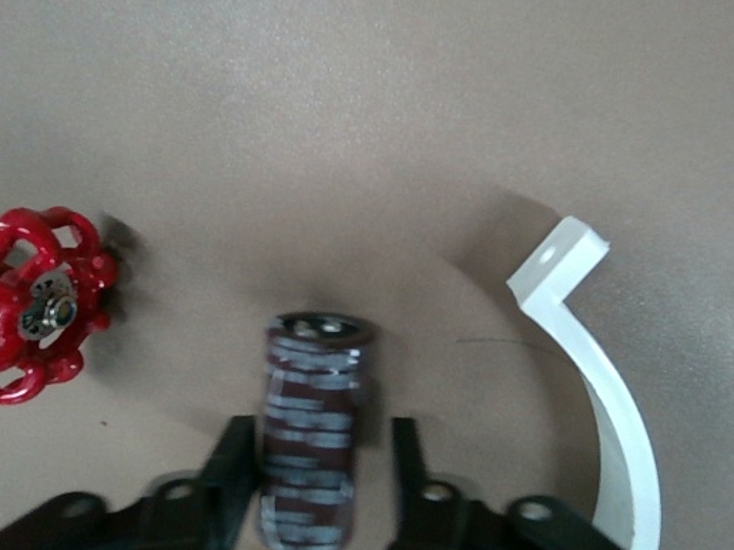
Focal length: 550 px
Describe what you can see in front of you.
On a plain greyish-beige surface there is a red valve handwheel at the left, a dark brown printed cylinder between two black gripper fingers, and a curved white bracket-like piece at the right.
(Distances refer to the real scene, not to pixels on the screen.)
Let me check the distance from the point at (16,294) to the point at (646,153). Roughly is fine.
Approx. 6 inches
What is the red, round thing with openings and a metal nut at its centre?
A valve handwheel
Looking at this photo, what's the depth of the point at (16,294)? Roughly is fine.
Approx. 5 inches
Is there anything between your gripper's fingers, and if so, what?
A dark brown cylinder with pale printed markings, which looks like a capacitor, is between the fingers.
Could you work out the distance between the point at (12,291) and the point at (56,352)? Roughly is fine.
Approx. 1 inch
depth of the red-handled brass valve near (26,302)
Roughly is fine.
Approx. 5 inches
